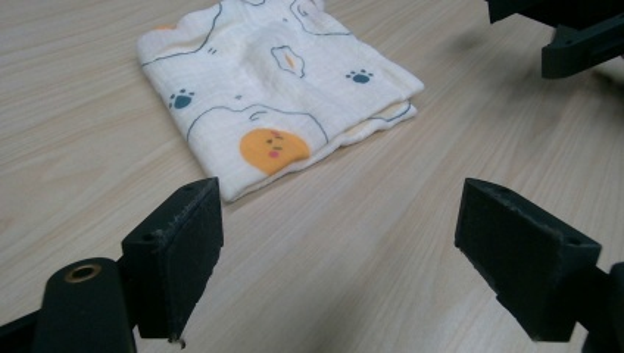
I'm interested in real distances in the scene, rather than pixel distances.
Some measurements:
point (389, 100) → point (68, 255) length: 7 inches
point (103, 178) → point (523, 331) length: 8 inches
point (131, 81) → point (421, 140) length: 8 inches
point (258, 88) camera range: 8 inches
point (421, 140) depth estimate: 8 inches
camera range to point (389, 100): 8 inches
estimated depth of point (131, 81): 8 inches
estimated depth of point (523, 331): 5 inches
